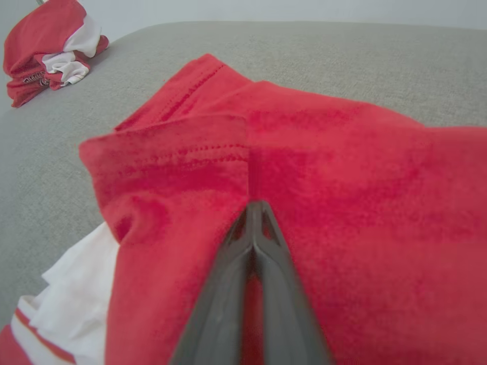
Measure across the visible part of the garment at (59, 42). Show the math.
Actual size ≈ 13.2 cm
Opposite edges: (8, 74), (95, 21)
Apparent size = √((95 − 8)² + (74 − 21)²) = 102 px
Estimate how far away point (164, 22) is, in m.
0.622
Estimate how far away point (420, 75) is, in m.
0.155
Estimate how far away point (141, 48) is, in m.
0.319
